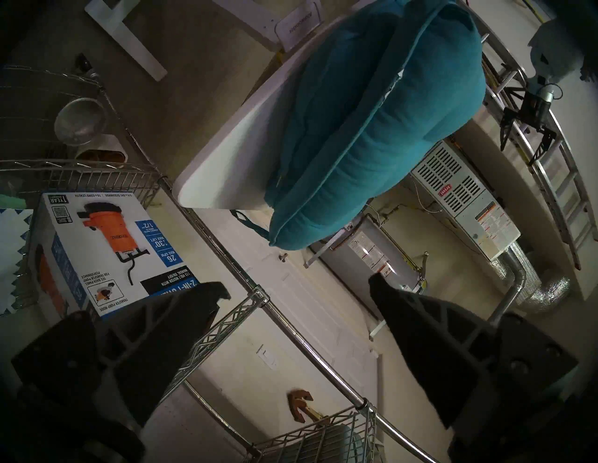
Is point 143,267 less than 7 inches from the camera?
A) No B) Yes
A) No
Which is nearer to us in this shot, point 445,70 or point 193,115?
A) point 445,70 B) point 193,115
A) point 445,70
What's the z-distance of point 195,108 from the camera?
A) 379 inches B) 185 inches C) 44 inches D) 90 inches
C) 44 inches
What's the distance from my viewpoint to point 432,180?
A) 32 inches B) 65 inches
B) 65 inches
What's the distance from my viewpoint to point 251,327?
A) 42 inches B) 25 inches
A) 42 inches
Camera-to-point 197,94 range?
A) 42 inches B) 24 inches
A) 42 inches
Distance of point 445,70 relative to point 197,94?
A) 47 inches B) 97 inches
A) 47 inches
